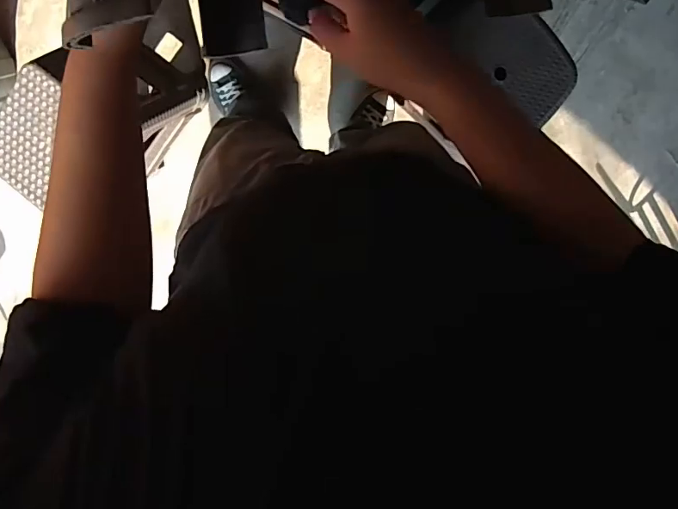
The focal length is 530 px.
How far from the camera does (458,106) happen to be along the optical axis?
422 mm

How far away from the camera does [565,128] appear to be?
1.507 meters

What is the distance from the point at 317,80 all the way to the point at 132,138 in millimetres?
1161

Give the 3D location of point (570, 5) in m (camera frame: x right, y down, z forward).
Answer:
(0.717, -0.711, 1.341)

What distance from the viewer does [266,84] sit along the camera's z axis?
4.765ft

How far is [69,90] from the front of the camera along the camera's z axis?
14.21 inches

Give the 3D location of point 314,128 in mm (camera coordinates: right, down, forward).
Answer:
(-69, -365, 1515)

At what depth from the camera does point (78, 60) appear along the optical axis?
14.04 inches

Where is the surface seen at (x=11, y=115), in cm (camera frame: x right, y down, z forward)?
(-69.6, -29.0, 94.8)

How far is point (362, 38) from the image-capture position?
407mm

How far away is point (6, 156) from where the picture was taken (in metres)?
0.982

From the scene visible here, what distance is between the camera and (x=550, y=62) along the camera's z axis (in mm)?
902

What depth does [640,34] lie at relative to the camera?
1373mm
